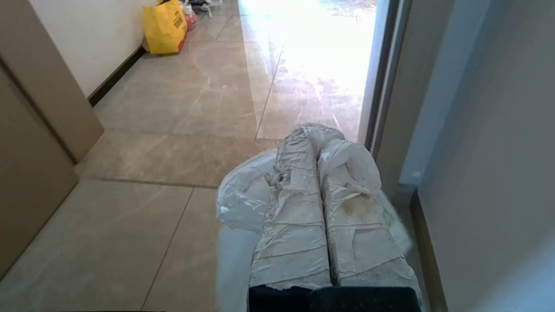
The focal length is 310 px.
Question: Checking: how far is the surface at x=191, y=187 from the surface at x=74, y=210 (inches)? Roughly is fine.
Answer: 14 in

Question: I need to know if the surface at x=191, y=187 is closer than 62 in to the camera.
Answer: Yes

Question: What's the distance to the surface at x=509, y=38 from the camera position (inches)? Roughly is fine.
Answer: 21 in

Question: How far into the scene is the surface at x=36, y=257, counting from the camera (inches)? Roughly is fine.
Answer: 35 in

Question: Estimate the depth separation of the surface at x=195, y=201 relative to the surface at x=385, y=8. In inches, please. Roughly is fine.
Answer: 12 in

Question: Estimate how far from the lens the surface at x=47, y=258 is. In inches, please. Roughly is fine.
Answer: 35 in

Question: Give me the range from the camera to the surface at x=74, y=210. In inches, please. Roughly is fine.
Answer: 40 in

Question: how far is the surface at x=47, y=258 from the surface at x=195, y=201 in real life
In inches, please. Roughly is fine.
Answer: 17 in

